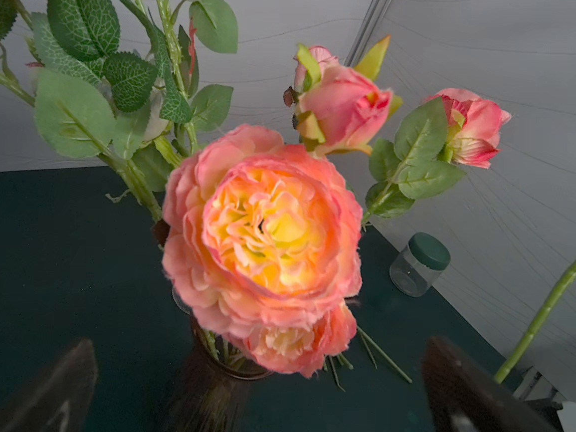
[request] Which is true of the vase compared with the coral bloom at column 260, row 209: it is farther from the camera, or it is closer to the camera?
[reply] farther
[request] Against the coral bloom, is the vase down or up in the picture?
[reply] down
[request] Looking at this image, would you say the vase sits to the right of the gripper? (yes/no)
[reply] no
